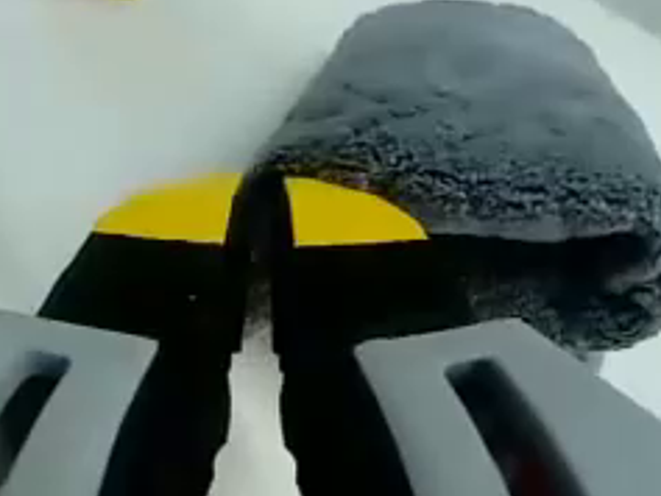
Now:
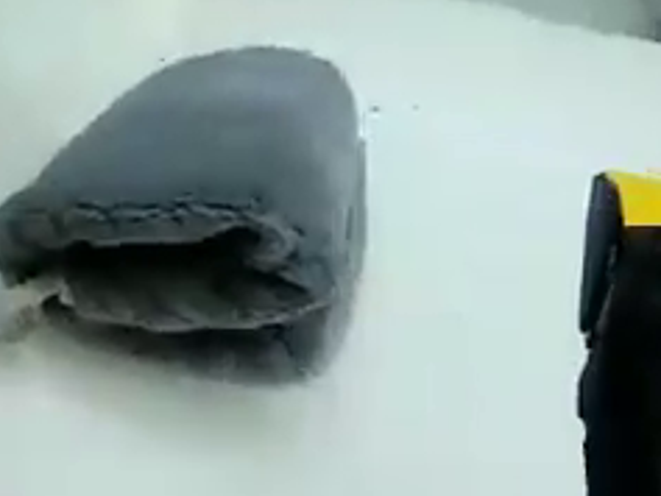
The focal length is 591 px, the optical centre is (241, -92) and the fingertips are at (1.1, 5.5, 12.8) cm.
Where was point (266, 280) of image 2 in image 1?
[613, 302]
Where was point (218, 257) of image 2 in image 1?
[570, 266]
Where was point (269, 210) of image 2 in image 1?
out of view
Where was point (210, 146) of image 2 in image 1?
[545, 116]
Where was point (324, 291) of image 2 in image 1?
[650, 330]
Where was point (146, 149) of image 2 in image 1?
[469, 103]
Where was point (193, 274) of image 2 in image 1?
[539, 283]
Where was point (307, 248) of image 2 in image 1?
out of view
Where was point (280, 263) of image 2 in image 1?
[643, 283]
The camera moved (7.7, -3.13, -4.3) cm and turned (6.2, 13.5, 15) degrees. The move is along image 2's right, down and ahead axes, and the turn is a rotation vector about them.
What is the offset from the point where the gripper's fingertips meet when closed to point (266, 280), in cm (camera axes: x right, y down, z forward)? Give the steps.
In image 1: (613, 302)
Lens distortion: too large to triangulate
Depth: about 14.4 cm
Right of the camera: about 0.7 cm
Down from the camera: about 10.6 cm
From the fingertips = (right, down, depth) - fingertips = (0.7, 10.6, 14.4) - (1.1, 5.5, 12.8) = (-0.4, 5.1, 1.6) cm
Between the fingers? no
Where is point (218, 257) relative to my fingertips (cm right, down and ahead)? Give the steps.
In image 1: (570, 266)
Lens distortion: too large to triangulate
Depth: about 15.3 cm
Right of the camera: about -0.7 cm
Down from the camera: about 10.4 cm
From the fingertips = (right, down, depth) - fingertips = (-0.7, 10.4, 15.3) - (1.1, 5.5, 12.8) = (-1.8, 4.9, 2.5) cm
Between the fingers? no
